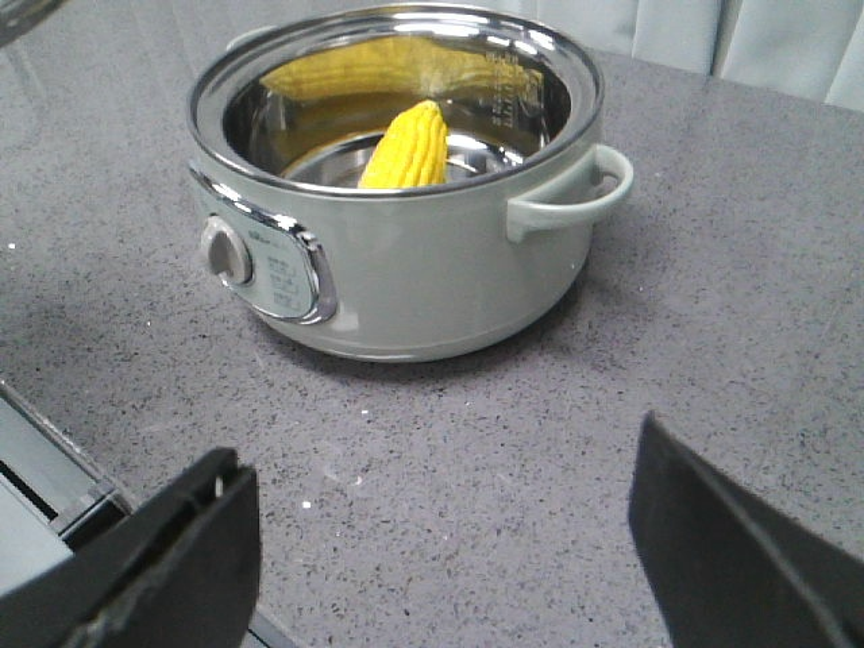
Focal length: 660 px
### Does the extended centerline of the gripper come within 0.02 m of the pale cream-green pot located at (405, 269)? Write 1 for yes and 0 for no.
0

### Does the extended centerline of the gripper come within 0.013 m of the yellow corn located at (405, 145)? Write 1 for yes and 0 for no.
0

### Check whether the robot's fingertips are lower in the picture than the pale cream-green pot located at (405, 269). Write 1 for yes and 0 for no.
1

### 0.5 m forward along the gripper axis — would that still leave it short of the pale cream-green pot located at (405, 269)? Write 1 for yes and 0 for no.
0

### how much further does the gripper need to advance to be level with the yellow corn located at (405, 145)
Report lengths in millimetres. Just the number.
332

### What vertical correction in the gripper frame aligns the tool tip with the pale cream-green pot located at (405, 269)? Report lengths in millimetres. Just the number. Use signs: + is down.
27

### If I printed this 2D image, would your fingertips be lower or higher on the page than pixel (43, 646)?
higher

